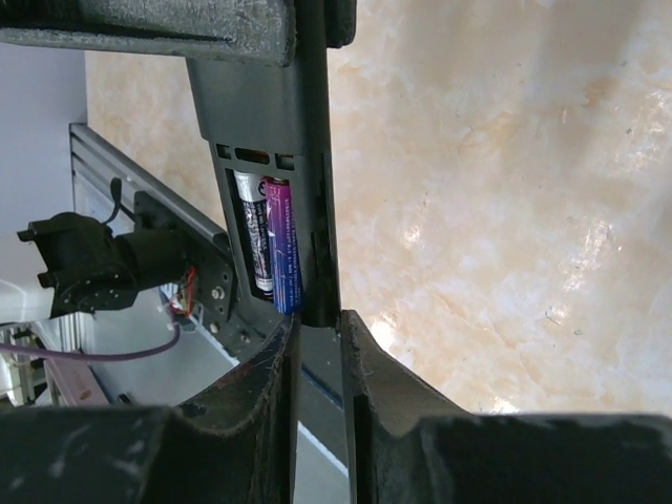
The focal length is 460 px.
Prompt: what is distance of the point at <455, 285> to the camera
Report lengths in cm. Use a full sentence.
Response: The camera is separated from the point at <455, 285> by 28.8 centimetres.

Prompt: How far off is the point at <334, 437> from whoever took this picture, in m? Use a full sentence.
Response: The distance from the camera to the point at <334, 437> is 0.394 metres.

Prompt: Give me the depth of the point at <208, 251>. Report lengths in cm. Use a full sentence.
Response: From the lens, the point at <208, 251> is about 45.9 centimetres away.

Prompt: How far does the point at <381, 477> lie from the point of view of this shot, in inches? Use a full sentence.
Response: In this image, the depth of the point at <381, 477> is roughly 2.0 inches.

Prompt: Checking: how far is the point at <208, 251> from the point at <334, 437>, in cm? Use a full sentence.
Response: The segment joining the point at <208, 251> and the point at <334, 437> has a length of 21.6 centimetres.

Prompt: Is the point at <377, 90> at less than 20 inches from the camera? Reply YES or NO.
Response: YES

